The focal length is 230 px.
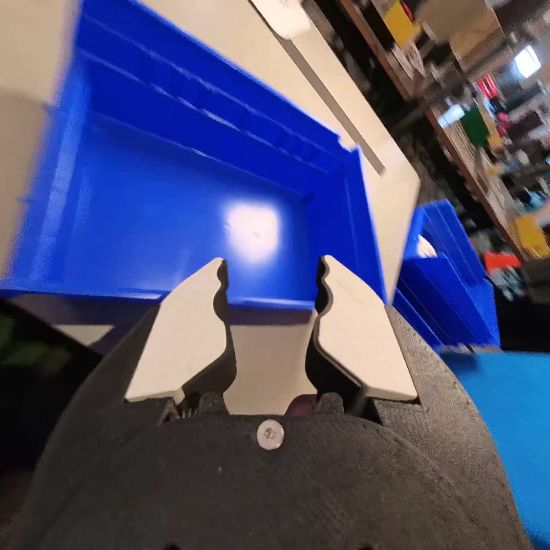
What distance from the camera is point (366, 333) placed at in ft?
0.260

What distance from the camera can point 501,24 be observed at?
129.3cm

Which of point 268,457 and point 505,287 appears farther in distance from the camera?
point 505,287

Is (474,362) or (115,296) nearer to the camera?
(115,296)

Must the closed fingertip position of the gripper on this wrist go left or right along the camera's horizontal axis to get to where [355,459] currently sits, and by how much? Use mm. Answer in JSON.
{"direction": "right", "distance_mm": 17}

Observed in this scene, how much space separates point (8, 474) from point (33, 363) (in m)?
0.103

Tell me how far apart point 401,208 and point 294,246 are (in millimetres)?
371

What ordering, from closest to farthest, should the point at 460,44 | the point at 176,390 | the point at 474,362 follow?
1. the point at 176,390
2. the point at 474,362
3. the point at 460,44

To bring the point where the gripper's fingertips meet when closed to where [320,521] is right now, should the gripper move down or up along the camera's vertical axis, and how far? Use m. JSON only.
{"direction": "down", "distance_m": 0.050}

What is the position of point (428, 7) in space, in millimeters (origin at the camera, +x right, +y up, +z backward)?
(785, 1371, -1181)

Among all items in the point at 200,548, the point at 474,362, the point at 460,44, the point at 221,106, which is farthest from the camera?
the point at 460,44

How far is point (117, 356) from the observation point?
0.072 metres

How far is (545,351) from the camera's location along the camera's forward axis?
1.390 metres

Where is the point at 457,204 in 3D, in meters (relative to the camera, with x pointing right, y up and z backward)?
(1.892, 0.731, -2.398)

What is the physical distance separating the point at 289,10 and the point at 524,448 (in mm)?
943

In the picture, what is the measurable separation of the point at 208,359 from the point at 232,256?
0.209 metres

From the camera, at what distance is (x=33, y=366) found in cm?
23.0

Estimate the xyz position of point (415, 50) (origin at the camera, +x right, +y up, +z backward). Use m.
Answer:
(0.884, 1.413, -1.455)

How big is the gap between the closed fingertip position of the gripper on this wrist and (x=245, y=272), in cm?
13.6

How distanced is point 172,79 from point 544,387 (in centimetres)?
78.9

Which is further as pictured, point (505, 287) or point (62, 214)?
point (505, 287)

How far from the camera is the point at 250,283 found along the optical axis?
27.6cm

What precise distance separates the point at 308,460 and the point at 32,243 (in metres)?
0.178

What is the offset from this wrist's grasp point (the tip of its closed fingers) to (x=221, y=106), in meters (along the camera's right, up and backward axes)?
(-0.053, 0.161, -0.089)

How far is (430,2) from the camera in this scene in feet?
3.807

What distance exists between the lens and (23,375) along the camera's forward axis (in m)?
0.227

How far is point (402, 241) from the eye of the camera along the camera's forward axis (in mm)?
512
